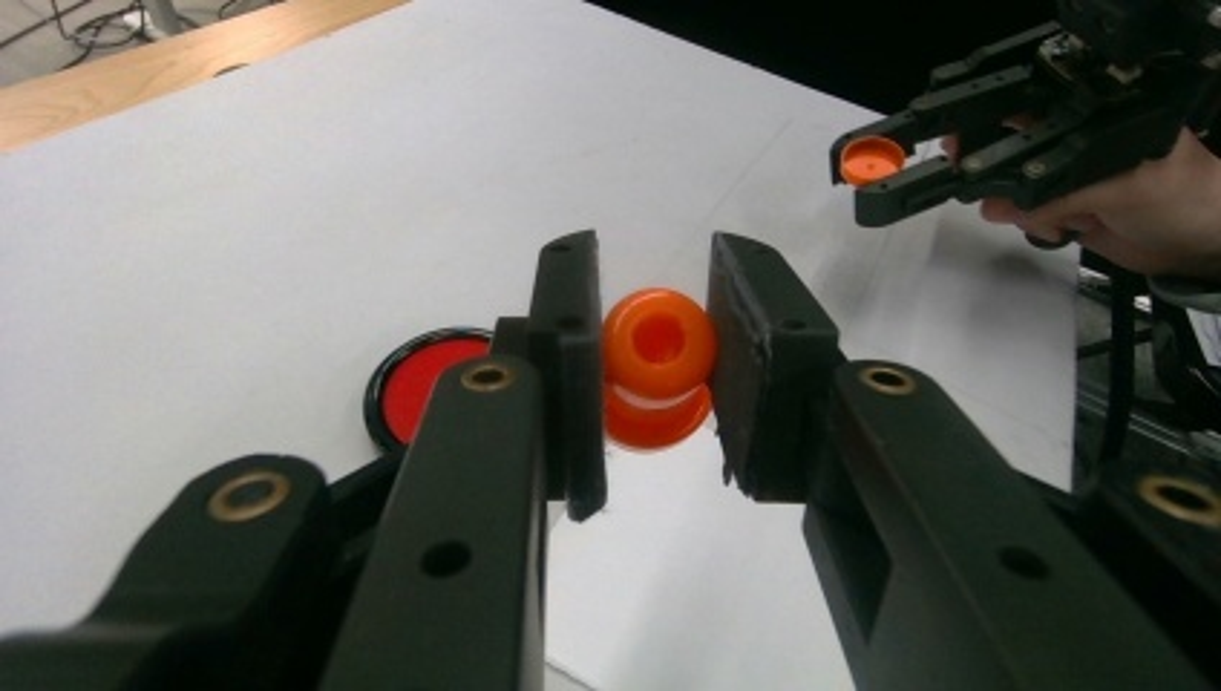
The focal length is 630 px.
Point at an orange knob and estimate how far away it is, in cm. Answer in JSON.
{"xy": [658, 338], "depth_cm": 10.5}
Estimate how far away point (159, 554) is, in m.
0.052
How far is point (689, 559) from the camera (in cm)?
21.6
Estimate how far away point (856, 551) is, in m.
0.074
